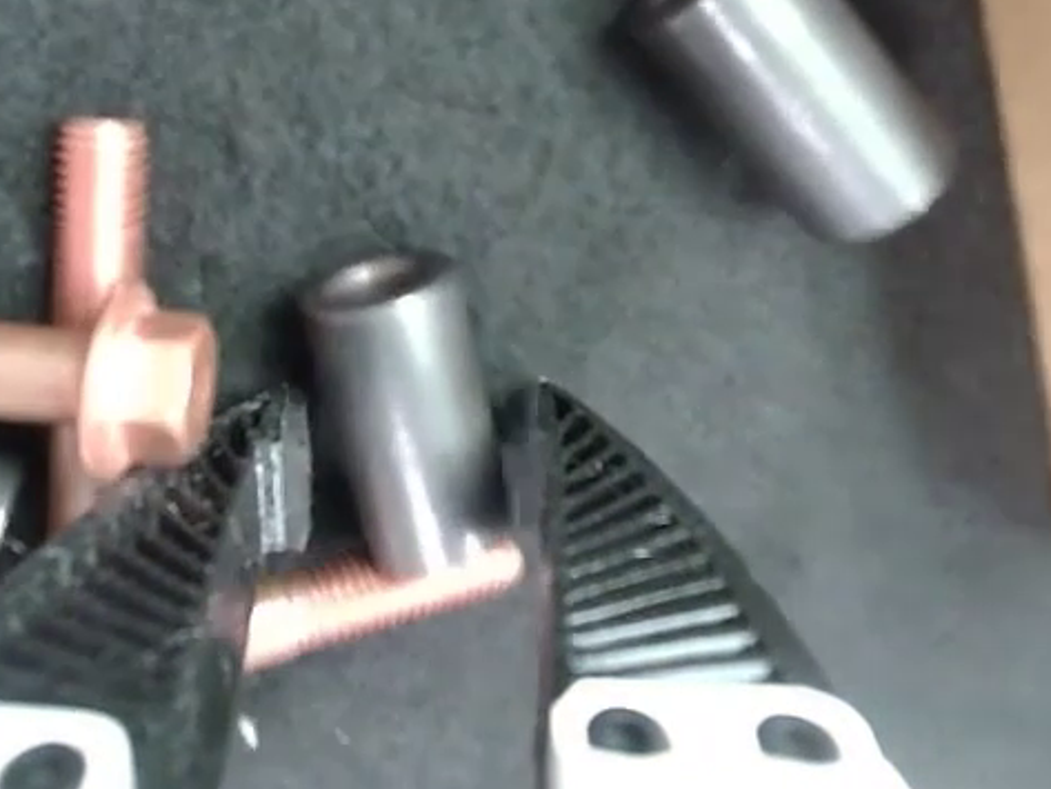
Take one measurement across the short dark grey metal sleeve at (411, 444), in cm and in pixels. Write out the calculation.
Actual size ~ 3.7 cm
Edge pixels: (372, 256), (438, 569)
Size in pixels = sqrt((438 - 372)**2 + (569 - 256)**2) = 320 px
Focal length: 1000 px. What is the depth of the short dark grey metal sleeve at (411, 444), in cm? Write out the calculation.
Depth = focal length * actual size / size in pixels = 1000 * 3.7 / 320 = 11.6 cm
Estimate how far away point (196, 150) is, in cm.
11.5
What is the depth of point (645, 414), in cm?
13.3
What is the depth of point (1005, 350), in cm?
13.6
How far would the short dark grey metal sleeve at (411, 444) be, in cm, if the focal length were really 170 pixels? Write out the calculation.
Depth = focal length * actual size / size in pixels = 170 * 3.7 / 320 = 2.0 cm
